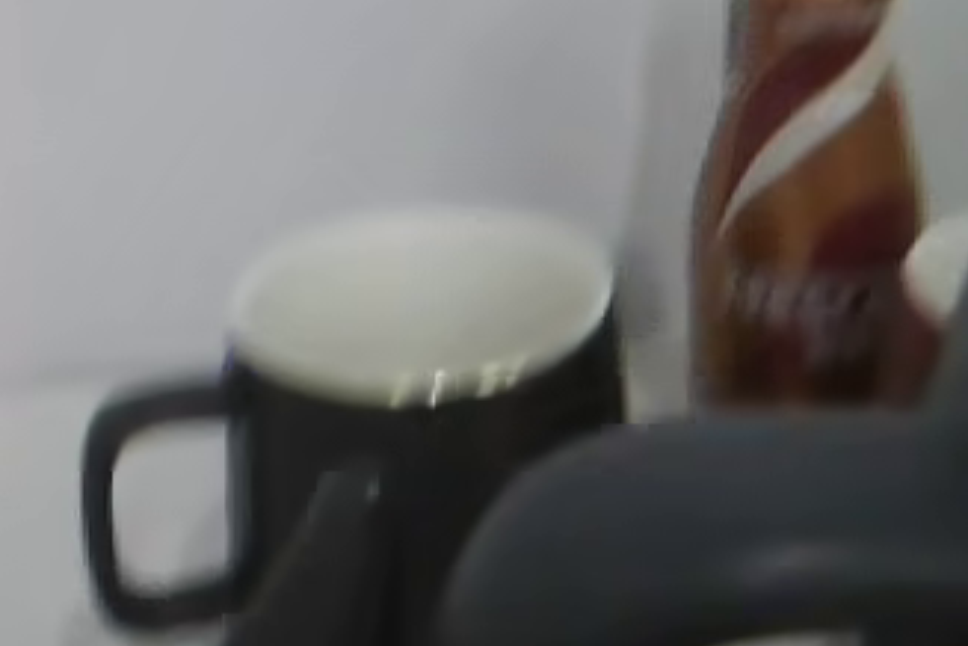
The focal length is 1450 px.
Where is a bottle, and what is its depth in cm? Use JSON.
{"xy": [809, 205], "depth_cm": 34.8}
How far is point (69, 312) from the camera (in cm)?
45.6
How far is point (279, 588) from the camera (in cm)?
9.6
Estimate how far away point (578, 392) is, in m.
0.285
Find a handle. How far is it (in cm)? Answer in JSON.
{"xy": [196, 398], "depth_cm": 29.7}
